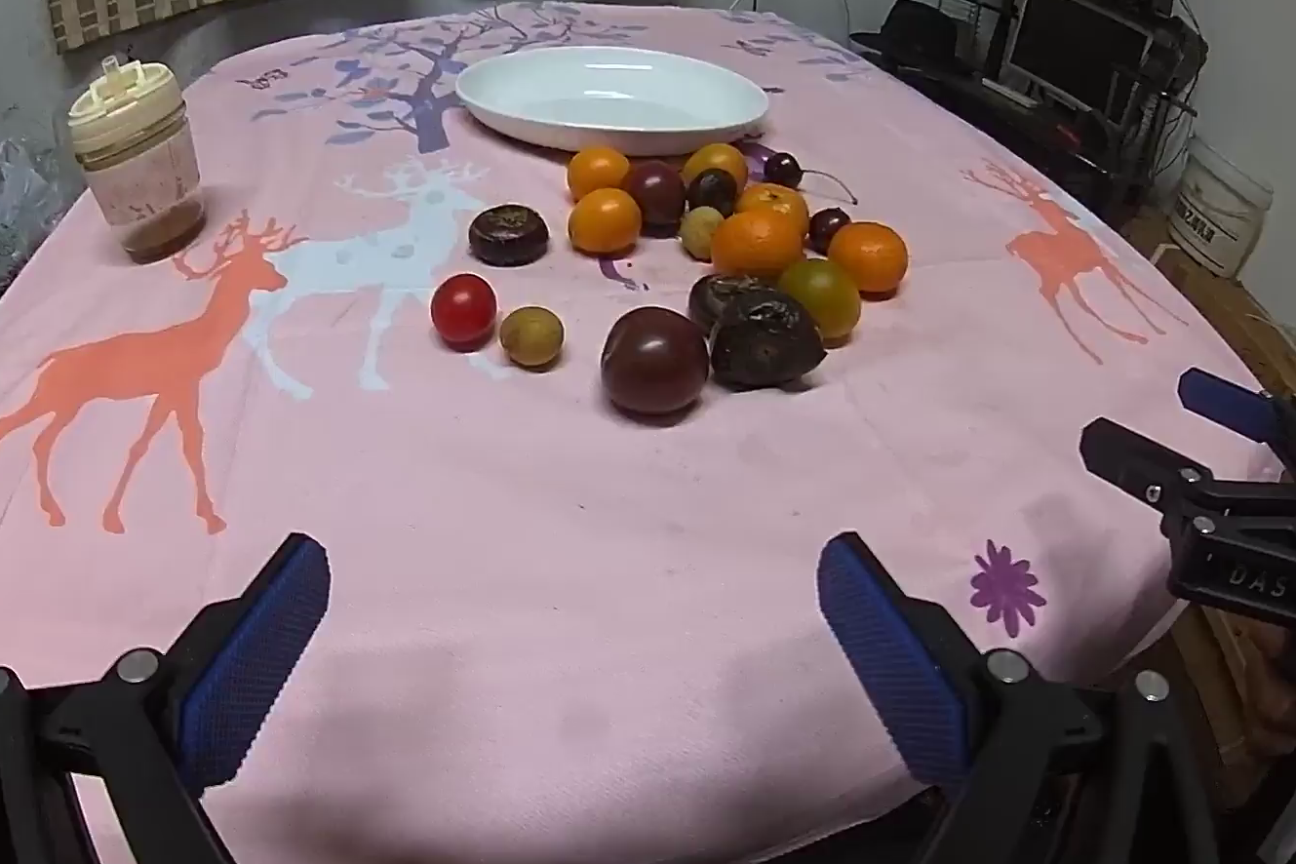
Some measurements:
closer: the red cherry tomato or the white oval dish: The red cherry tomato
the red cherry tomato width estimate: 2.9 centimetres
